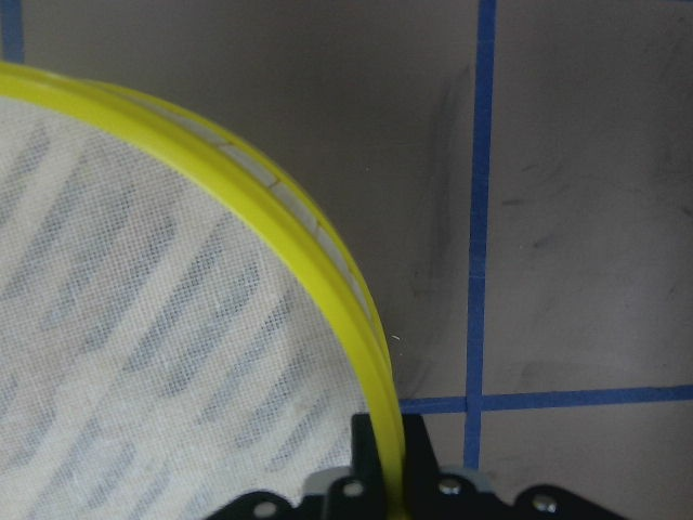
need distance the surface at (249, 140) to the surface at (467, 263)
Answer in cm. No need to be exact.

around 14 centimeters

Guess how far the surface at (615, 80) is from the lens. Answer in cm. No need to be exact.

around 28 centimeters

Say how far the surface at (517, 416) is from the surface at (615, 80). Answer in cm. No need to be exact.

around 20 centimeters

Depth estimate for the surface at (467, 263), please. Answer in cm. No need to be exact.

around 29 centimeters

